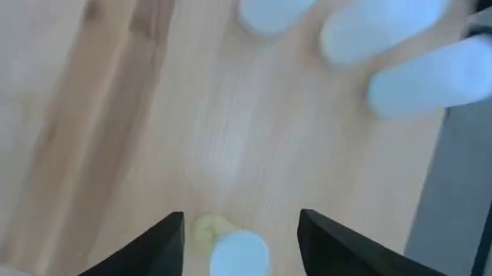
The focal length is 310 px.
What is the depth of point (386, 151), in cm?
20.8
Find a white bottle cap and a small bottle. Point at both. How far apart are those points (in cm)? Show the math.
White bottle cap: at (239, 263), depth ≈ 12.3 cm
Small bottle: at (374, 24), depth ≈ 15.3 cm
Gap across the image ≈ 13.2 cm
Depth gap = 15.3 − 12.3 = 3.0 cm
Straight-line distance = √(gap across the image² + depth gap²) = √(13.2² + 3.0²) = 13.5 cm
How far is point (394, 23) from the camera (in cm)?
14.8
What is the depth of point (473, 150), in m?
1.312
